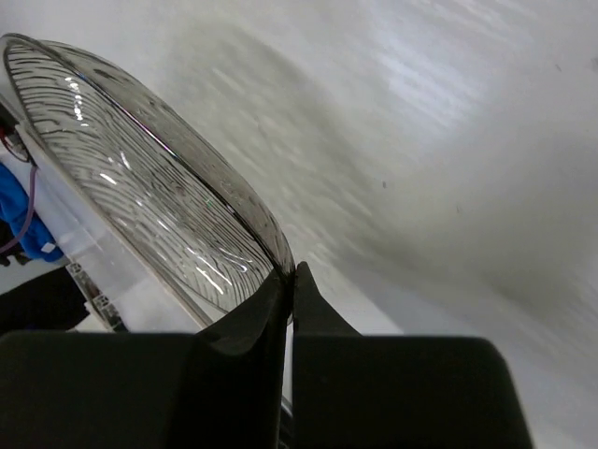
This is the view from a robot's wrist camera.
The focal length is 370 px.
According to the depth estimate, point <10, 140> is 54.1cm from the camera.
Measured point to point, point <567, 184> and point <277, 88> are 9.1cm apart.
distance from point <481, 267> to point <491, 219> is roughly 1.8cm
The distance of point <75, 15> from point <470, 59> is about 22.2cm.
